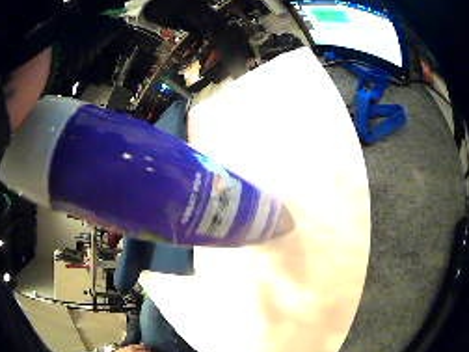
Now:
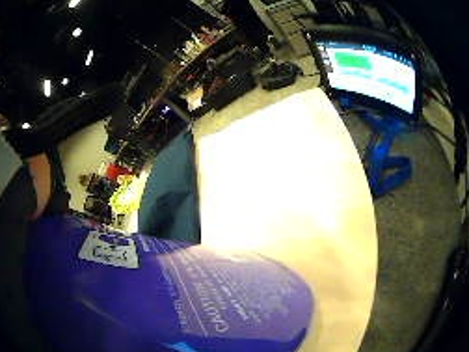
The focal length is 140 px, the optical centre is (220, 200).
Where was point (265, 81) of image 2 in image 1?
[264, 51]
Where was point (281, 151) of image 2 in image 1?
[267, 107]
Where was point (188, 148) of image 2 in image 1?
[180, 116]
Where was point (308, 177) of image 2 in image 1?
[293, 128]
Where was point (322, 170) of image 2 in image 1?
[308, 119]
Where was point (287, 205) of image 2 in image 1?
[272, 158]
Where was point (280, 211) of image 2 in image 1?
[265, 164]
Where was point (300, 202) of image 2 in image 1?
[285, 153]
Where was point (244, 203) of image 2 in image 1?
[232, 162]
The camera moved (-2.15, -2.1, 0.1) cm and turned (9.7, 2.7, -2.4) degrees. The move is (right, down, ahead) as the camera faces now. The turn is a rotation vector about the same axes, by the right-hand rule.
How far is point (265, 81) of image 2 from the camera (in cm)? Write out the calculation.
Match in image 1: (264, 51)
Lens distortion: too large to triangulate
Depth ≈ 100.1 cm
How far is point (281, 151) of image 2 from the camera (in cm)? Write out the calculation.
Match in image 1: (267, 107)
Lens distortion: too large to triangulate
Depth ≈ 15.0 cm
